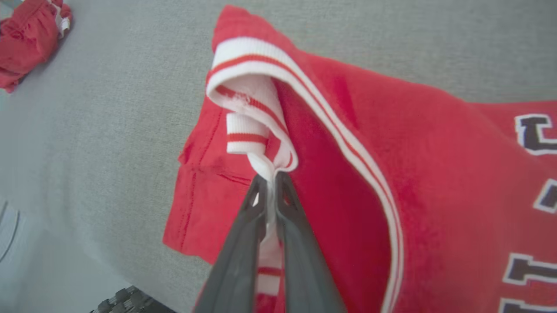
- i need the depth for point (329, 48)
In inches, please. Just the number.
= 6.6
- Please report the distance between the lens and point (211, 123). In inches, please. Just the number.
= 7.0
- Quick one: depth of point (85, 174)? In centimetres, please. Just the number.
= 23.6
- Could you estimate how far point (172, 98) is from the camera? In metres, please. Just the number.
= 0.205
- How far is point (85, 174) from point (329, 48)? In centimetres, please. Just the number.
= 29.0
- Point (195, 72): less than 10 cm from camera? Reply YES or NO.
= NO.
